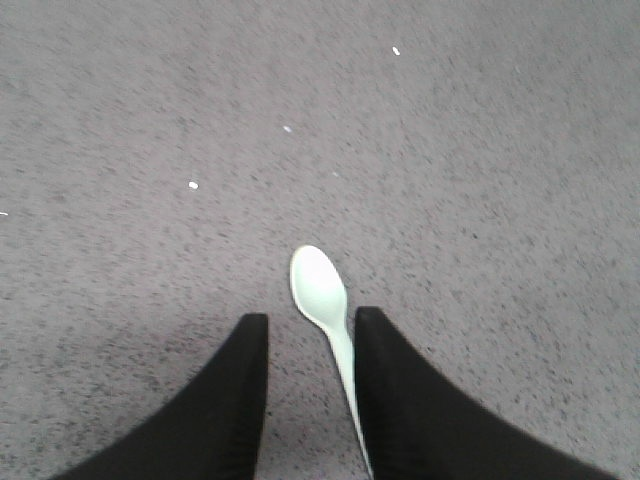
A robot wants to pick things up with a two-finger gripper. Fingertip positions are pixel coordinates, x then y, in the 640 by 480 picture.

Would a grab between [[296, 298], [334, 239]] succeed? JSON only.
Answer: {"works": false, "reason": "finger_hits_object"}

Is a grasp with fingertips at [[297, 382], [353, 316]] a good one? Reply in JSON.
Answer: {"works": false, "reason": "slips"}

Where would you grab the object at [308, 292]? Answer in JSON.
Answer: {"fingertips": [[278, 325], [363, 292]]}

